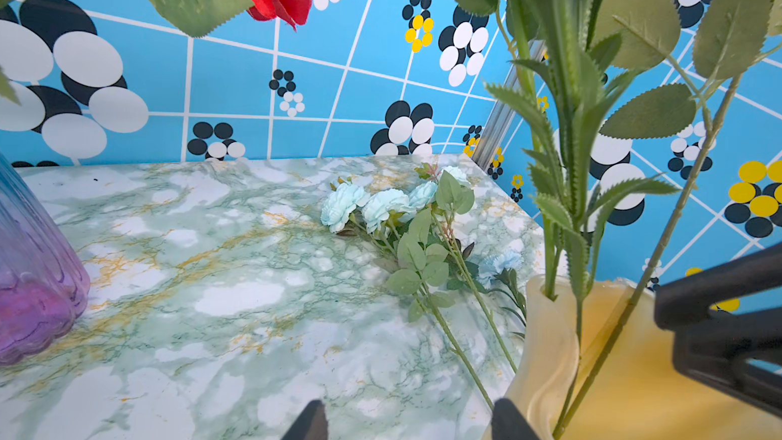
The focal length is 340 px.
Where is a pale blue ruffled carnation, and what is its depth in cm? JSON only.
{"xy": [348, 197], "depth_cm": 46.9}
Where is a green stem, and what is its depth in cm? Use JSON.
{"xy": [435, 310], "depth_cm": 42.0}
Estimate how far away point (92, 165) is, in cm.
43.4
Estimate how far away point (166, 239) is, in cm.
38.9
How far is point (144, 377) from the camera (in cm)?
28.5
